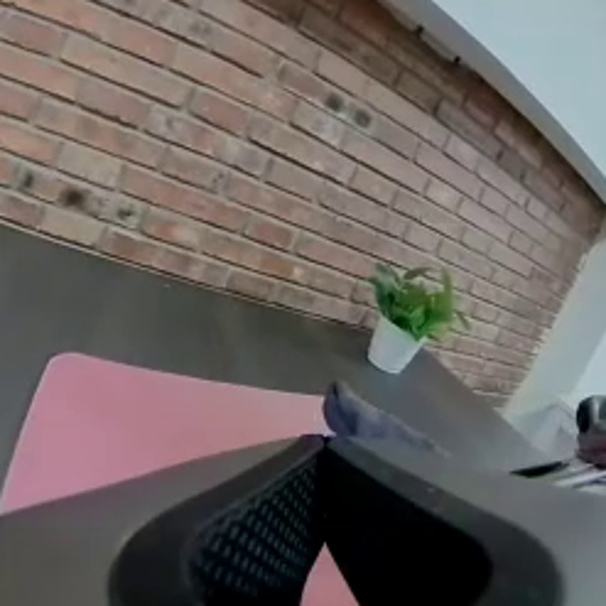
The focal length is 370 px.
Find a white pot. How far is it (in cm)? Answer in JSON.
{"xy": [396, 349], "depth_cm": 71.3}
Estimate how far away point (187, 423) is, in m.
0.351
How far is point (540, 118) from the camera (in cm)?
80.3
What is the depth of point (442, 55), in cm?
76.3
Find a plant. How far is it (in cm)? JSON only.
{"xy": [423, 310], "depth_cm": 72.3}
